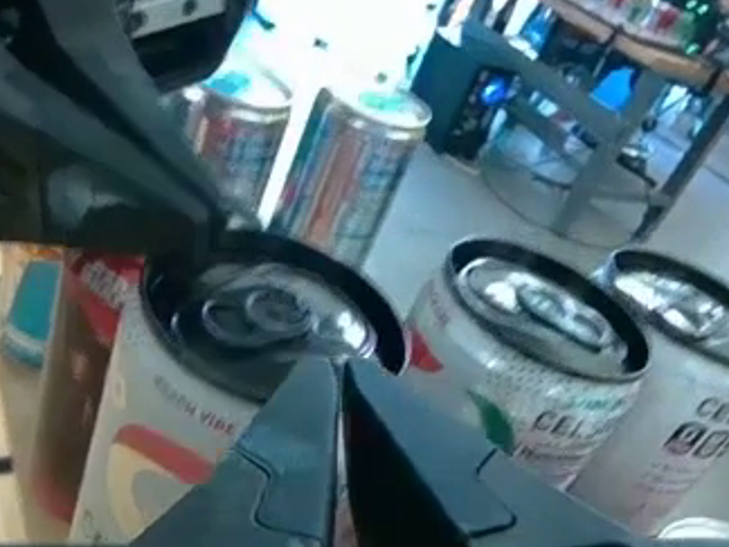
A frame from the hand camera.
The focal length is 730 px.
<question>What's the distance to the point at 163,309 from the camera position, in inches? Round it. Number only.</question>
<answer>5</answer>
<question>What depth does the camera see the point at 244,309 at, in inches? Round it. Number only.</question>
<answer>6</answer>
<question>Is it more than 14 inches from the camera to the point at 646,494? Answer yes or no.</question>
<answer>no</answer>
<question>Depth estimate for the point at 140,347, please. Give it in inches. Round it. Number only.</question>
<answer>5</answer>
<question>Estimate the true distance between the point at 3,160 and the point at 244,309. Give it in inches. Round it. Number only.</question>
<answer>2</answer>
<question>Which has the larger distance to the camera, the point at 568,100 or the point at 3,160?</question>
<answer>point at 568,100</answer>
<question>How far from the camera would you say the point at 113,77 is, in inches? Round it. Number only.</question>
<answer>6</answer>
